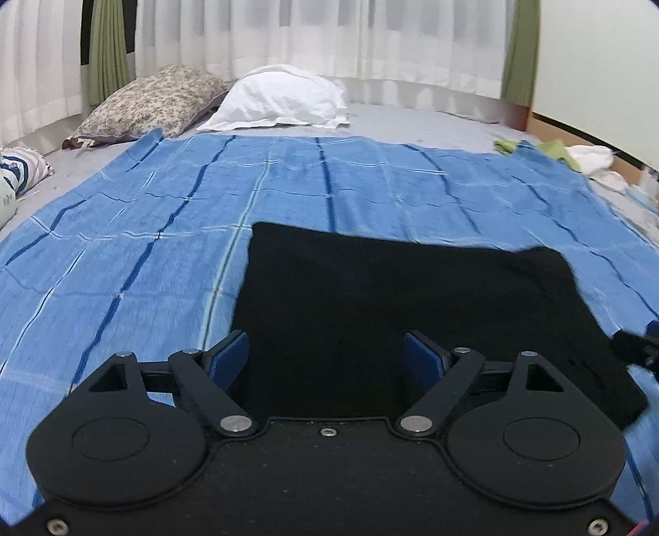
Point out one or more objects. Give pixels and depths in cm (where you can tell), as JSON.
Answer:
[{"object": "black pants", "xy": [404, 289]}, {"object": "blue striped blanket", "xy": [144, 231], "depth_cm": 33.4}, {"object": "striped cloth", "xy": [25, 169]}, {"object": "floral pillow", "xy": [153, 103], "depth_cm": 79.4}, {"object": "white pillow", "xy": [280, 99], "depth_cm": 85.7}]

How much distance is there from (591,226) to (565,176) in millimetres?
186

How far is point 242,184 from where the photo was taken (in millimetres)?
442

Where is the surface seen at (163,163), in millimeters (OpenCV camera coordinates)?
(-318, -186, 516)

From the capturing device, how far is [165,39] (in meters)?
1.119

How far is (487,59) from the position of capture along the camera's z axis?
4.007 ft

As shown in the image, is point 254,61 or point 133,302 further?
point 254,61

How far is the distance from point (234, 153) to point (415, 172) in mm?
340

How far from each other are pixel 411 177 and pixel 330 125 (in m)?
0.510

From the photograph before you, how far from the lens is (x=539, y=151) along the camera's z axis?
63.9 centimetres

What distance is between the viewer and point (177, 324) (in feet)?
0.726

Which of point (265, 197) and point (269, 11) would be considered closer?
point (265, 197)

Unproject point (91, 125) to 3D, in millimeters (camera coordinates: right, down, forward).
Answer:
(-796, -455, 737)

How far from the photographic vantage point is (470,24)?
1116 mm

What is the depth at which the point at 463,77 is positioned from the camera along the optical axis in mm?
1305

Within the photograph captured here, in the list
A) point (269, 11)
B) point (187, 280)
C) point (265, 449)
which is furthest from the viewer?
point (269, 11)

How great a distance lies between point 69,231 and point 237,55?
1.327m

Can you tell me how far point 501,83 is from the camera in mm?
1275
